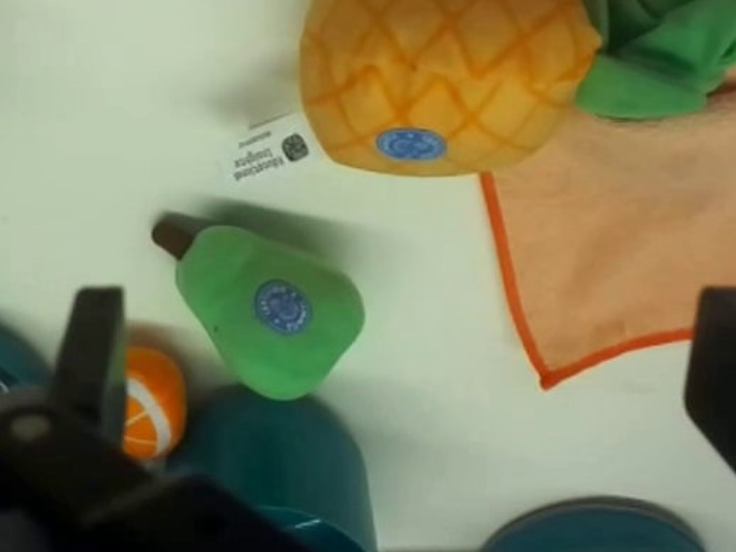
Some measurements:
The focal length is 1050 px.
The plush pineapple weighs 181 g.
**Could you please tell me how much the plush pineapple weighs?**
The plush pineapple weighs 181 g.

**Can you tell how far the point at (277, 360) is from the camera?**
0.44 m

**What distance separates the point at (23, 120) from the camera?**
0.42 m

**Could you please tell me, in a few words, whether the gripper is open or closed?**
The gripper is open.

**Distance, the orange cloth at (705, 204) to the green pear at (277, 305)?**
0.18 m

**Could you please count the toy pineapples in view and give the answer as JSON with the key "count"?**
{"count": 1}

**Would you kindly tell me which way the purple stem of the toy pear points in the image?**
The pear's stem is actually brown rather than purple, and it points towards the upper left.

